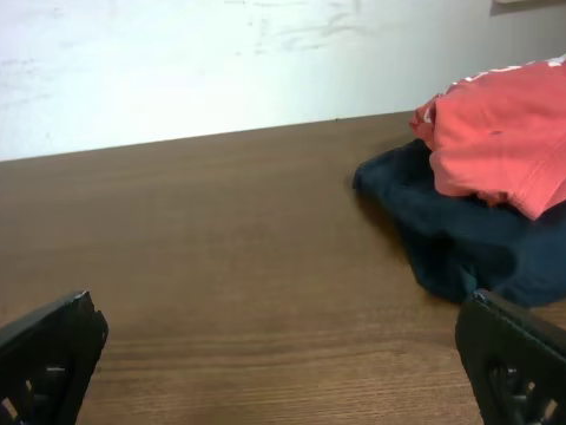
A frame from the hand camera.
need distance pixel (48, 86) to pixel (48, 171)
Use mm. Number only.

125

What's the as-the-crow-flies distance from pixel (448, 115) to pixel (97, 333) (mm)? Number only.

312

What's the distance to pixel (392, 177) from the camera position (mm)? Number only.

388

